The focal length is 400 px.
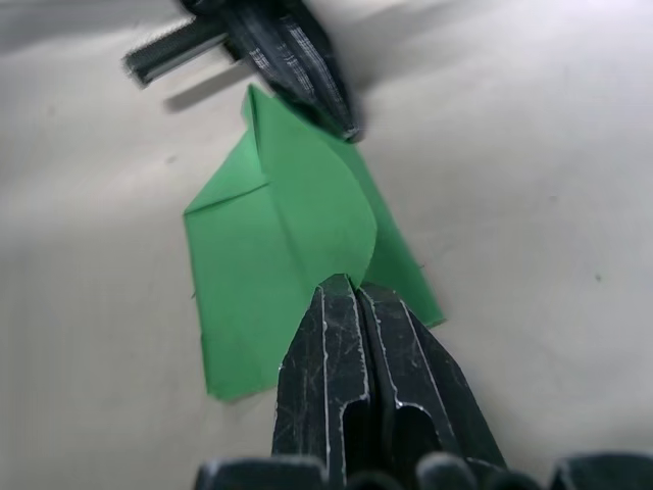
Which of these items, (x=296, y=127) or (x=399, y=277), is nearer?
(x=399, y=277)

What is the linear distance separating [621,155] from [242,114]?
137 mm

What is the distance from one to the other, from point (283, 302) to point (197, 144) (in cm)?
8.1

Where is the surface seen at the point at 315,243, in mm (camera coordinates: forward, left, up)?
(124, 3, 0)

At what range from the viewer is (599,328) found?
0.099m

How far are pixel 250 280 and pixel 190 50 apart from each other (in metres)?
0.110

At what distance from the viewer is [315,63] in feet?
0.500

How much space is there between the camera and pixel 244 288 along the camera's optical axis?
0.410 feet

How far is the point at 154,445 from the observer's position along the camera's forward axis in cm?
10.3

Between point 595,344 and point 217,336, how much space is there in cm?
10.1

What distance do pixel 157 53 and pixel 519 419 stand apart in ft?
0.606

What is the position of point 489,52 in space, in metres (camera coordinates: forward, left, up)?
(0.154, -0.063, 0.074)

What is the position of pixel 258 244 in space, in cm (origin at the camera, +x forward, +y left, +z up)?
(13.2, 2.2, -0.1)

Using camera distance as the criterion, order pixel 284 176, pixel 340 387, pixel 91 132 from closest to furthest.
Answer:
1. pixel 340 387
2. pixel 284 176
3. pixel 91 132

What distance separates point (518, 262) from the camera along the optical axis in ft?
0.362

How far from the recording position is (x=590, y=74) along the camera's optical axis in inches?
5.52

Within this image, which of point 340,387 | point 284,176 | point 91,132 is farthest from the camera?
point 91,132

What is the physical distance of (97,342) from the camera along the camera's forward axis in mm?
121

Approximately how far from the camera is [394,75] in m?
0.156

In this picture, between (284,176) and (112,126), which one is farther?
(112,126)

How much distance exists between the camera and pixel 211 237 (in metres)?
0.138

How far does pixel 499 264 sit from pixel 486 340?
0.072 ft
